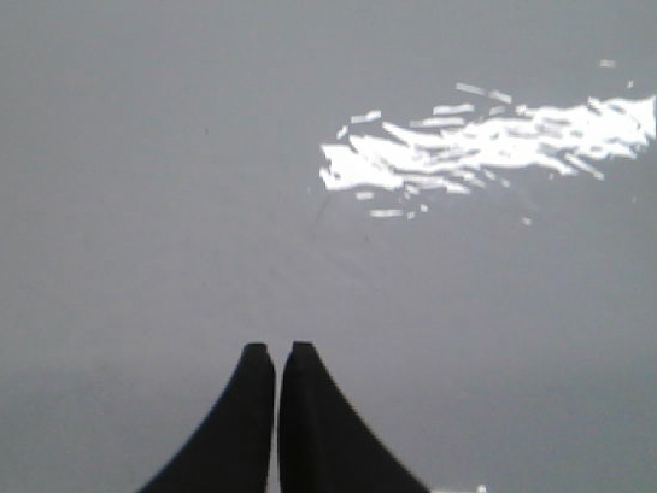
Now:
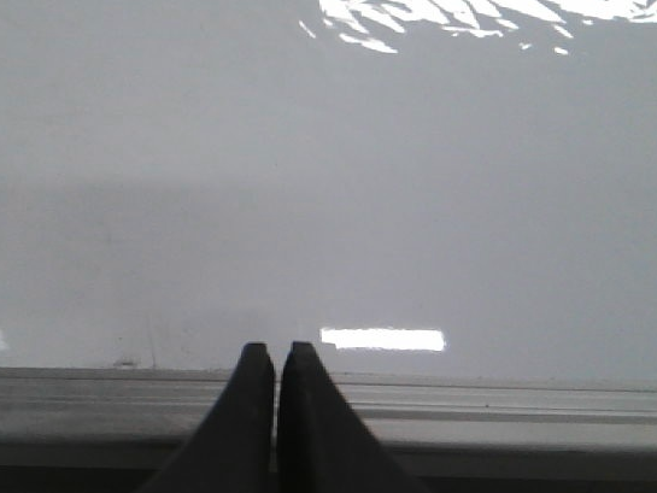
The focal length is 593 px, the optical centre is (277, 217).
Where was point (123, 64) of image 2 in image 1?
[139, 328]
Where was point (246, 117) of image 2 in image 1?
hidden
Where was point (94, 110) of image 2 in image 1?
[116, 372]
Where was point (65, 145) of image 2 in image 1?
[92, 407]
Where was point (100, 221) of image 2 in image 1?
[125, 476]
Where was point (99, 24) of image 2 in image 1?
[118, 296]
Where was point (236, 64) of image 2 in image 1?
[235, 315]
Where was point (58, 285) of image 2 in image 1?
out of view
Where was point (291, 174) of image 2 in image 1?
hidden
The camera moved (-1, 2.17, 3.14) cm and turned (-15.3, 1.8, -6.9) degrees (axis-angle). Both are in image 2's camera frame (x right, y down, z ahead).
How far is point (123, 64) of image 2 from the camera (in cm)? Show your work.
Match in image 1: (139, 328)
Lens distortion: small
With the camera's turn undone = (139, 328) rotated by (15.3, -1.8, 6.9) degrees = (118, 150)
Parallax in y = 150 - 64 = 86 px
Pixels from centre = 150 - 217 = -67 px
Depth = (focal length * move down - pixels from centre * move ahead) / parallax = (593 * 2.17 - (-67) * 3.14) / 86 = (1286.81 - (-210.38)) / 86 = 1497.19 / 86 = 17.4 cm
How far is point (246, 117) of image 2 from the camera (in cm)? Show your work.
Match in image 1: hidden, so can't triangulate
Depth by eye ≈ 17.6 cm
